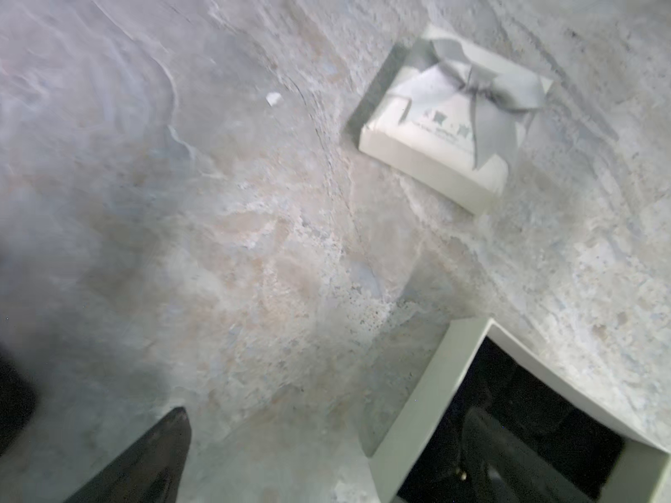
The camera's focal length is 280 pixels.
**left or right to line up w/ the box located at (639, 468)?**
right

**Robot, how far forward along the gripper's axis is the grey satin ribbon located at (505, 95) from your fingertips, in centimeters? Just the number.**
9.3

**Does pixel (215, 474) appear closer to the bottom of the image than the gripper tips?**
yes

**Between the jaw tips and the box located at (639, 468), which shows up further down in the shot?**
the box located at (639, 468)

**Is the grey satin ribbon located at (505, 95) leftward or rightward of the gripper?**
right

